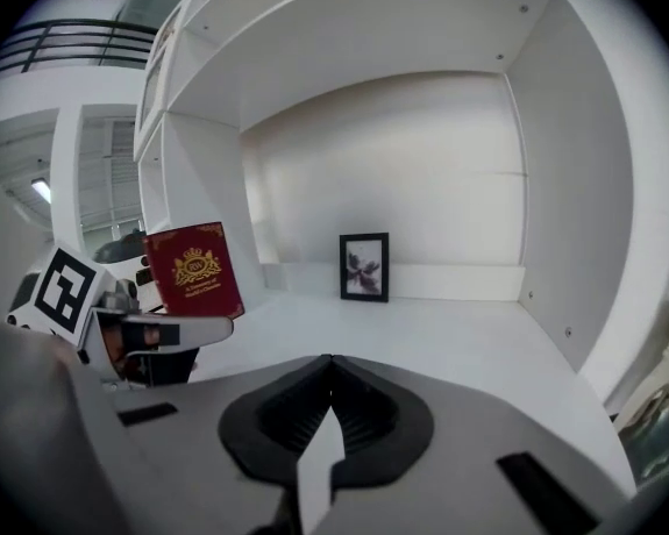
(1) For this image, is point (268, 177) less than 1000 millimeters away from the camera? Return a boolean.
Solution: True
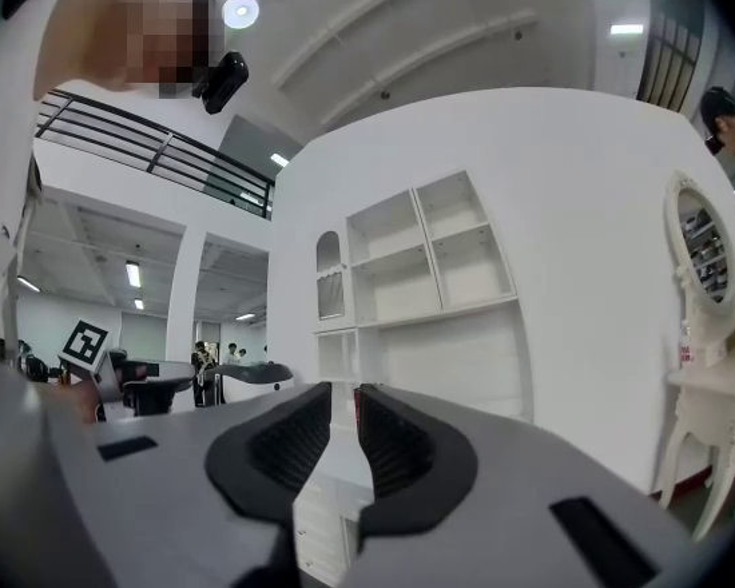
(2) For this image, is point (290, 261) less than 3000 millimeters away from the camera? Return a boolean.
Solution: True
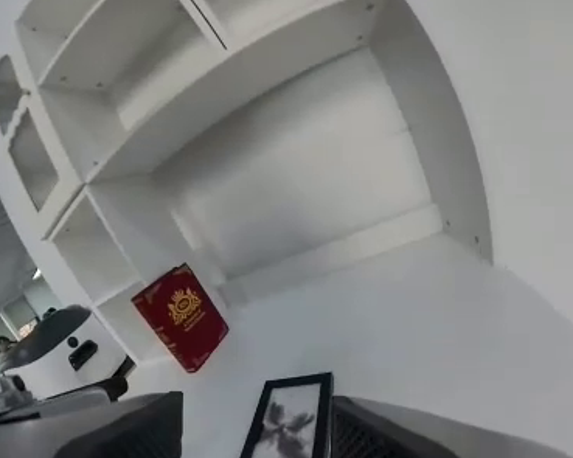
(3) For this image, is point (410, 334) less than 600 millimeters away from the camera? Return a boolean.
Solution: True
